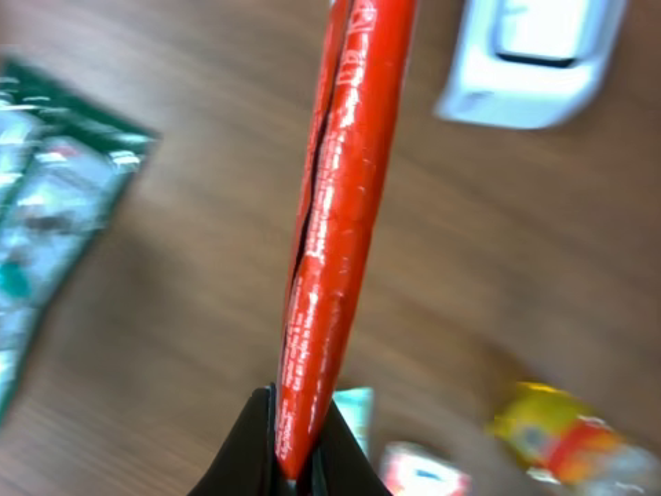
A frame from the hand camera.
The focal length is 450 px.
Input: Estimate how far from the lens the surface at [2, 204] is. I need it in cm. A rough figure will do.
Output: 33 cm
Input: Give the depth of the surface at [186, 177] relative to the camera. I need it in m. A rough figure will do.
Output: 0.36 m
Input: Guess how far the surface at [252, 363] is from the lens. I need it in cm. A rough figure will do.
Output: 36 cm
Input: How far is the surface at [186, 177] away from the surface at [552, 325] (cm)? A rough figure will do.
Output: 32 cm
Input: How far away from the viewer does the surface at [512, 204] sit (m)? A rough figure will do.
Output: 0.38 m
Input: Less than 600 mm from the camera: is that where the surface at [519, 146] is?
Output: Yes
